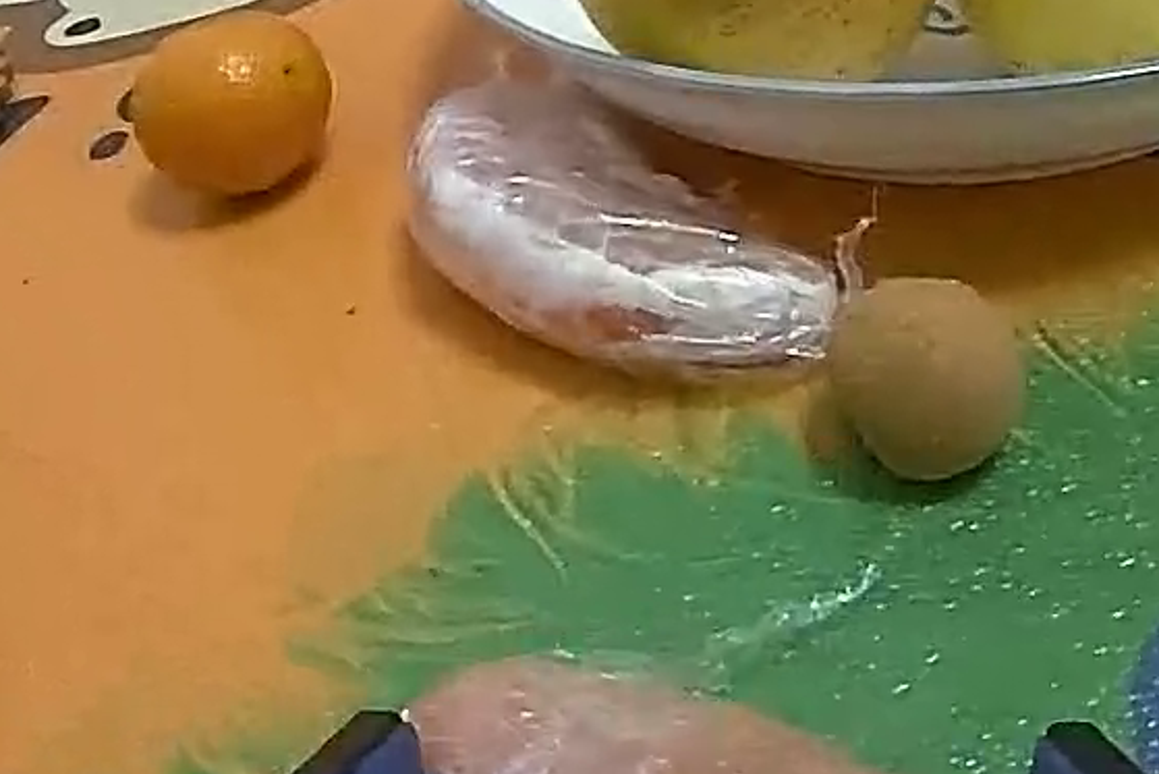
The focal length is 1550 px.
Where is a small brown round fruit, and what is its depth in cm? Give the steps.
Position in the image: (927, 380)
Edge pixels: (820, 380), (1027, 380)
Apparent size = 1027 - 820 = 207 px
Physical size ≈ 2.9 cm
Depth = focal length · physical size / apparent size = 1550 · 2.9 / 207 = 21.7 cm
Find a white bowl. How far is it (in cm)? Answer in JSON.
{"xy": [1068, 119], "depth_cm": 22.7}
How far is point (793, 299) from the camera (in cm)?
23.1
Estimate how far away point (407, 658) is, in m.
0.205
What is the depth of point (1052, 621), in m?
0.193
